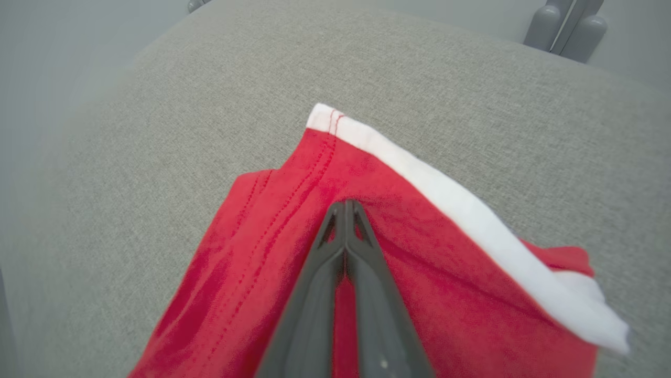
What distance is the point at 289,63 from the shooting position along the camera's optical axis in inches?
9.92

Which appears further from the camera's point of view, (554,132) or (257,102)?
(257,102)

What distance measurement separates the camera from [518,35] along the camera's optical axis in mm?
463

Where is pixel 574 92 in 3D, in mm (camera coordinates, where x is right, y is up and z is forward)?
(170, 69, 181)

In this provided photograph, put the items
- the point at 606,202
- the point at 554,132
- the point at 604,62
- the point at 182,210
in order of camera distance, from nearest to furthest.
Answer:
the point at 606,202 → the point at 554,132 → the point at 182,210 → the point at 604,62

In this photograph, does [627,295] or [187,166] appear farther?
[187,166]

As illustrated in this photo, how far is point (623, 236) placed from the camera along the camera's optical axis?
0.126m

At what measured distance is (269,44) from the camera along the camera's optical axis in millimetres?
277

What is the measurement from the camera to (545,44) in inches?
17.39

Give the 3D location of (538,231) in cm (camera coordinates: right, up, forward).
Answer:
(10.6, -2.3, 13.5)

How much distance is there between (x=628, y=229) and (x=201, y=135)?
11.71 inches

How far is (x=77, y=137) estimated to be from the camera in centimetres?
29.5

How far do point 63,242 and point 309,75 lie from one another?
26.9 centimetres

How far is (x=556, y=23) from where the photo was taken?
410 mm

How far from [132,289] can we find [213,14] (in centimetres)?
36.7

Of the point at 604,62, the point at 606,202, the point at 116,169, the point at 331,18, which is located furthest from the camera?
the point at 604,62

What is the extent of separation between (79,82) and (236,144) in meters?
0.727

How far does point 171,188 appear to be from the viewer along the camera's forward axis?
0.210 meters

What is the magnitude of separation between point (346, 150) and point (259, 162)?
0.327 ft

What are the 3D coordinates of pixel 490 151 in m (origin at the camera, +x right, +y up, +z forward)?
(0.097, 0.023, 0.164)

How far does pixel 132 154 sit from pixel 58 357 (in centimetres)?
17.2

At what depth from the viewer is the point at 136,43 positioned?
2.184 ft

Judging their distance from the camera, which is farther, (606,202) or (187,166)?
(187,166)
